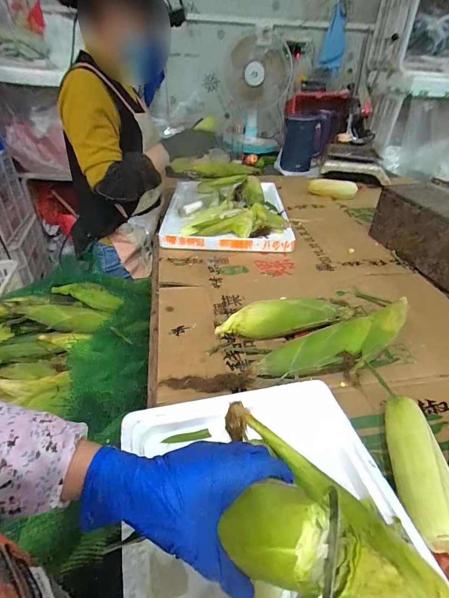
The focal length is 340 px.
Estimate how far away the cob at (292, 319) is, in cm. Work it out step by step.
Opposite edges: (215, 328), (354, 311)
Real size ≈ 27.5 cm
Size in pixels = √((354 − 215)² + (328 − 311)²) = 140 px
Depth = focal length × real size ÷ size in pixels = 340 × 27.5 ÷ 140 = 66.8 cm
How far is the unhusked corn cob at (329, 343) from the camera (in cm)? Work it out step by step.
Opposite edges: (251, 372), (407, 313)
Real size ≈ 29.6 cm
Size in pixels = √((407 − 251)² + (372 − 313)²) = 167 px
Depth = focal length × real size ÷ size in pixels = 340 × 29.6 ÷ 167 = 60.3 cm
